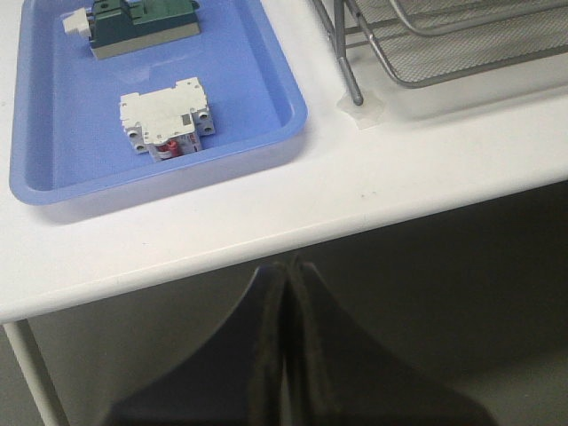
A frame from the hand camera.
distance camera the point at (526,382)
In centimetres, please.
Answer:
87.1 centimetres
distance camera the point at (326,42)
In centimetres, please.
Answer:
47.7 centimetres
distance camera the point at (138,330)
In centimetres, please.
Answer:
92.3 centimetres
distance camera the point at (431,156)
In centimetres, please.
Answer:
38.4 centimetres
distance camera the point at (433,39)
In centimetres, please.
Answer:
44.9 centimetres
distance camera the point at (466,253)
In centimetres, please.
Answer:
99.7 centimetres
